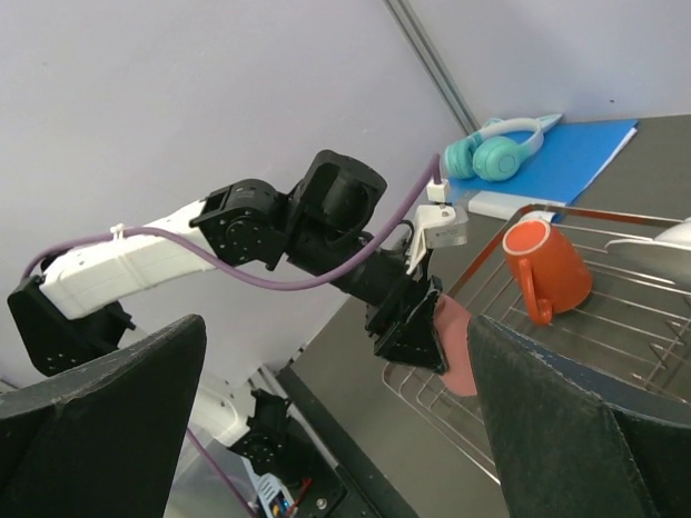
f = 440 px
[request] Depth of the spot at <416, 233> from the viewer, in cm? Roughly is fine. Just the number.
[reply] 42
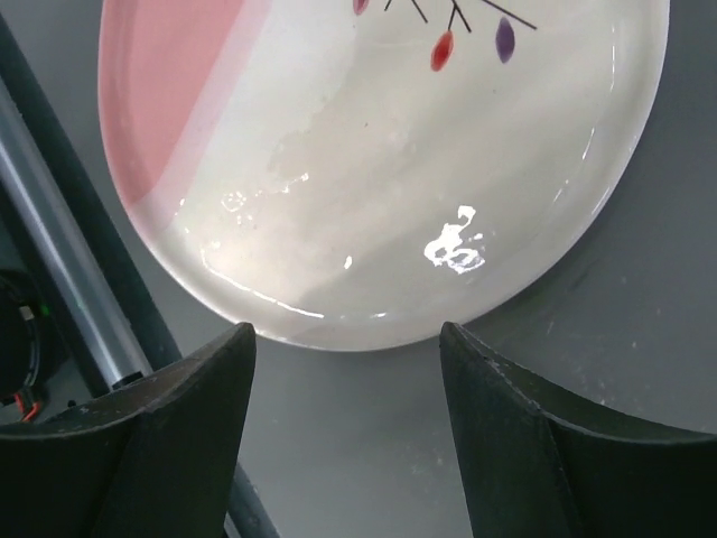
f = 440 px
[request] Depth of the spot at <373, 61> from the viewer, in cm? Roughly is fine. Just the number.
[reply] 16
